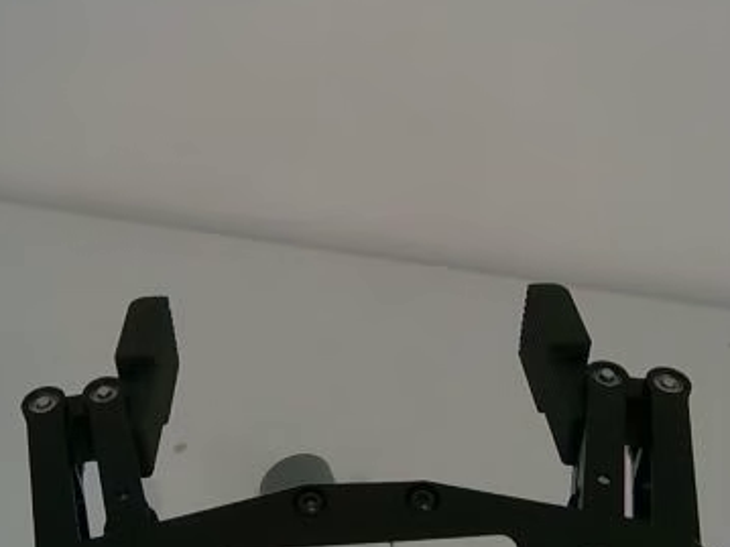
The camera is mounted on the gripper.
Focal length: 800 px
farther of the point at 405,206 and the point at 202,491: point at 405,206
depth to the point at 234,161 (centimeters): 47.1
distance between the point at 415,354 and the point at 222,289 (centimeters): 11.3
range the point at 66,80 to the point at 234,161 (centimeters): 11.0
